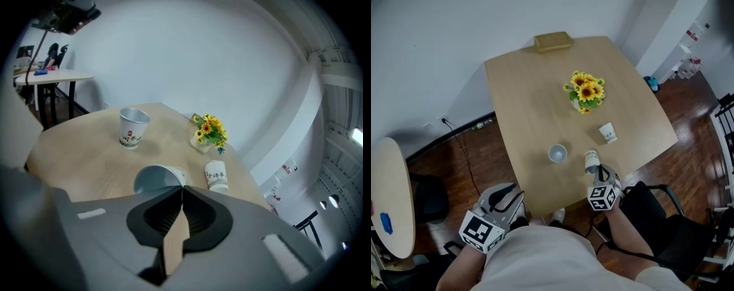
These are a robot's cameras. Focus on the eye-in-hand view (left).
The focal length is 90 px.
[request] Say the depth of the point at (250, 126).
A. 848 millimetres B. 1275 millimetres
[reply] A.
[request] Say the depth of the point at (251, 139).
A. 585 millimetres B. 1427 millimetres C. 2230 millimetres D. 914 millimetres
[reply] D.
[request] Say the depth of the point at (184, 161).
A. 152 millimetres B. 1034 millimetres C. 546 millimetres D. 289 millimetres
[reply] D.
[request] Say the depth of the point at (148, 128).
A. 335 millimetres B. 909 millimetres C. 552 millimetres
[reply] A.
